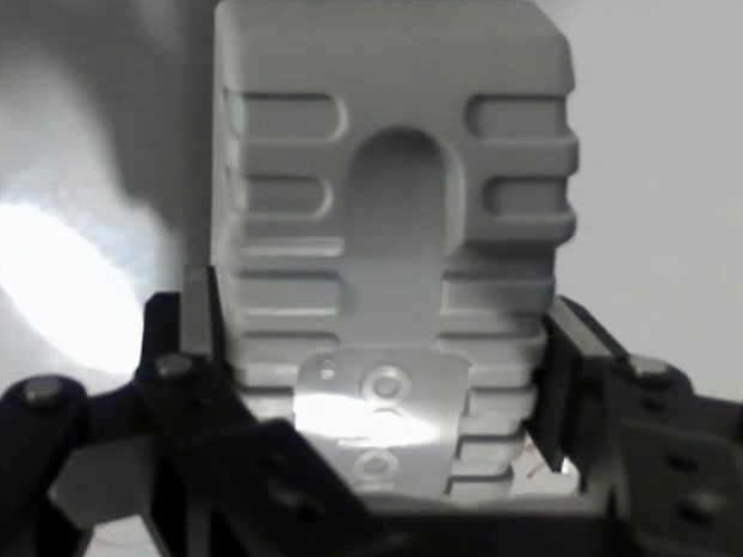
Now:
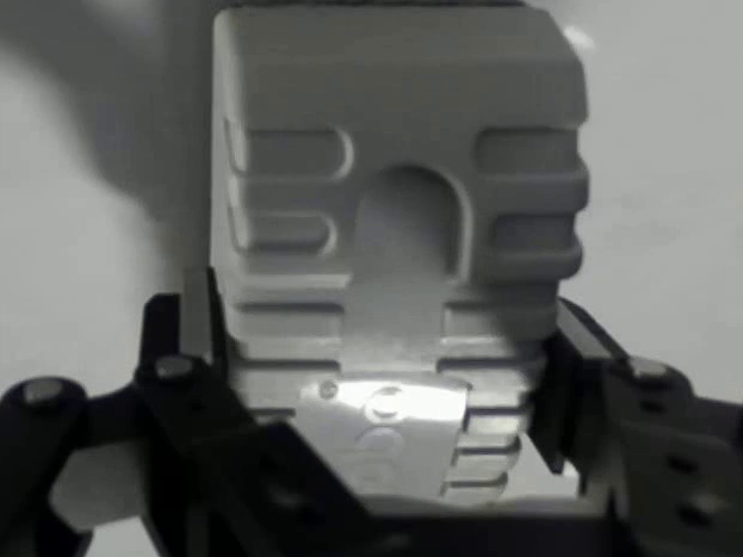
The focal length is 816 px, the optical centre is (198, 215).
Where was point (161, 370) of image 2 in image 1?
on the gripper
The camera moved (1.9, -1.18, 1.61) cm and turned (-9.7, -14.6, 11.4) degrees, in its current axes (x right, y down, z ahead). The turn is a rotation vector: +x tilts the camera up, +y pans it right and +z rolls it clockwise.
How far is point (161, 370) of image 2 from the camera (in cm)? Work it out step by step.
Match in image 1: it moves with the camera, so can't triangulate
Depth ≈ 12.3 cm
